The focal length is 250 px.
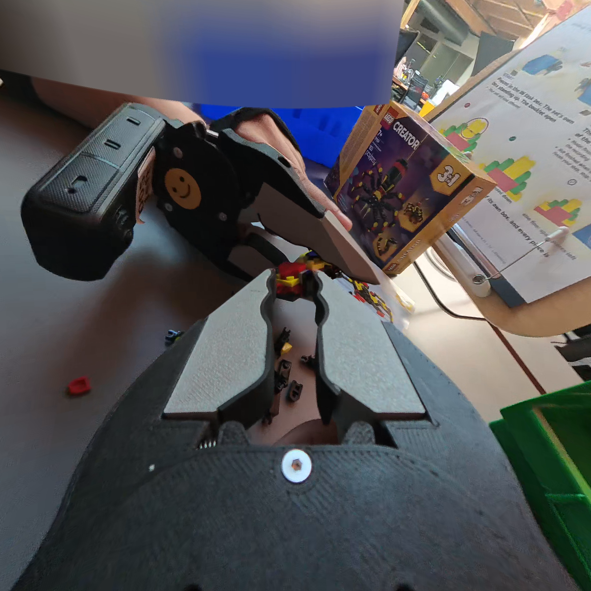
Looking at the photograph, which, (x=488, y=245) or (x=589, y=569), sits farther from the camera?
(x=488, y=245)

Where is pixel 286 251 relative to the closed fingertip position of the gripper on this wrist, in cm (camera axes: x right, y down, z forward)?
(-0.9, -3.4, 11.5)

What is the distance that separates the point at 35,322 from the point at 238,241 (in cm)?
12.3

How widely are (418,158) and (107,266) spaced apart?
11.92 inches

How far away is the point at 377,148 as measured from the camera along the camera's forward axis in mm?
317

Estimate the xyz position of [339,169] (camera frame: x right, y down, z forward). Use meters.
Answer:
(0.068, -0.193, 0.381)

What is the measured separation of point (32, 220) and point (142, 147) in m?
0.066

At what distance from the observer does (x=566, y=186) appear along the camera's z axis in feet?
0.861

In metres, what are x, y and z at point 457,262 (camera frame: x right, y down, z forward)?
(0.187, -0.038, 0.286)

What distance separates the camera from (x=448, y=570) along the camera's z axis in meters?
0.038

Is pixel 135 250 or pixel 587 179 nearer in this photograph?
pixel 135 250

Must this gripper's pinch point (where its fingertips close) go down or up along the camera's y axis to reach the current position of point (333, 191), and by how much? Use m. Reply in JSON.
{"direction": "up", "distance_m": 0.153}

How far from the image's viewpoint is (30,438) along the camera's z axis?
0.111 meters

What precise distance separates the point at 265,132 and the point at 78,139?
19.1 cm

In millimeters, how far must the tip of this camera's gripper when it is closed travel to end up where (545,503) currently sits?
272

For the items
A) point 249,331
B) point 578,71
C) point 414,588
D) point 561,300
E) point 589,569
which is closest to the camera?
point 414,588

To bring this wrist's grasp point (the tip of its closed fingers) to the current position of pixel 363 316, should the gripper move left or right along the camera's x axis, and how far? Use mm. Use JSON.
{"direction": "right", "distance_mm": 27}

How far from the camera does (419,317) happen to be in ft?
1.011

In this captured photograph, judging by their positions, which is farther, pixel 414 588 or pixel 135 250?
pixel 135 250

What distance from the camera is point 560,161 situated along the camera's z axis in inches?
10.63

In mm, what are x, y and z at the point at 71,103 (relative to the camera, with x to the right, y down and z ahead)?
(-194, -167, 215)

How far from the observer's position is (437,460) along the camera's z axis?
5.4 cm

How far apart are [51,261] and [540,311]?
379mm

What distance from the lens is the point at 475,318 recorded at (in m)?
0.372

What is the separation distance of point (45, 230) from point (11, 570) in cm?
12.4

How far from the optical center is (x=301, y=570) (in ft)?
0.124

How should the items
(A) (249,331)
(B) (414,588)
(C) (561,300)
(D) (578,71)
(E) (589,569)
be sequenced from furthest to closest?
(D) (578,71) → (C) (561,300) → (E) (589,569) → (A) (249,331) → (B) (414,588)
